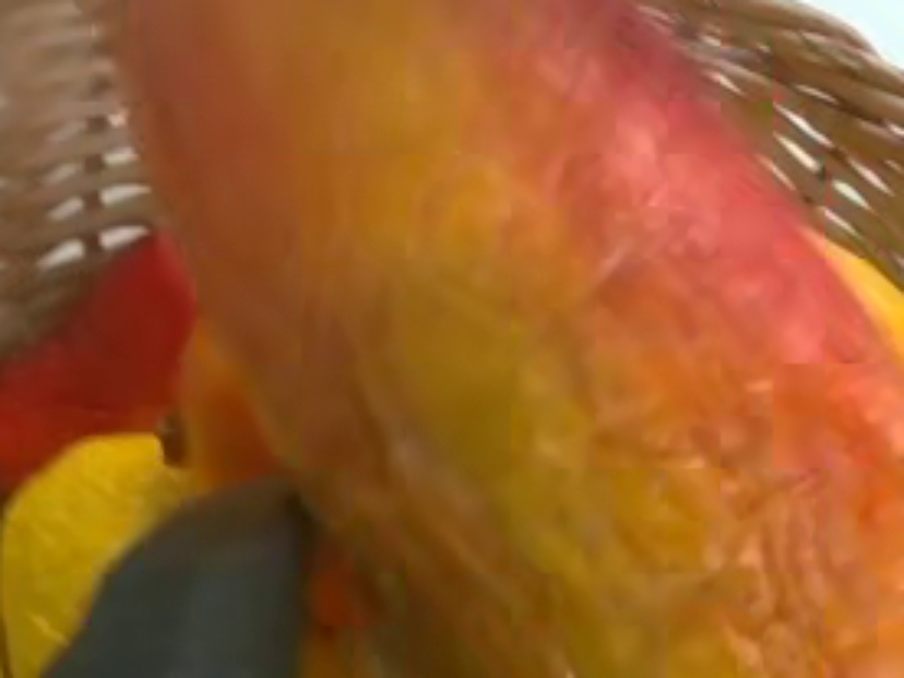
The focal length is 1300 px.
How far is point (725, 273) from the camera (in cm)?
8.5
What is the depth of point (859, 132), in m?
0.234
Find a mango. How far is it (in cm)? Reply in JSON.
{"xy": [610, 519], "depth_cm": 7.8}
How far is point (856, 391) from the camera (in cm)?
8.4
